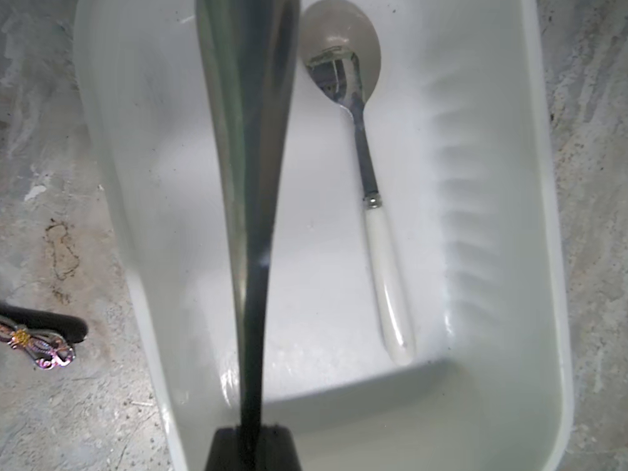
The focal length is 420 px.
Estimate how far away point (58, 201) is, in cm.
21.7
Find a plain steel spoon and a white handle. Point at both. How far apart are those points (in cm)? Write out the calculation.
Plain steel spoon: at (341, 43), depth ≈ 21.2 cm
White handle: at (386, 275), depth ≈ 22.4 cm
Offset in the image plane ≈ 11.5 cm
Depth offset = 22.4 - 21.2 = 1.2 cm
Straight-line distance = √(offset in the image plane² + depth offset²) = √(11.5² + 1.2²) = 11.6 cm
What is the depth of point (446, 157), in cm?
22.2
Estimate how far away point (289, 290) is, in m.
0.225
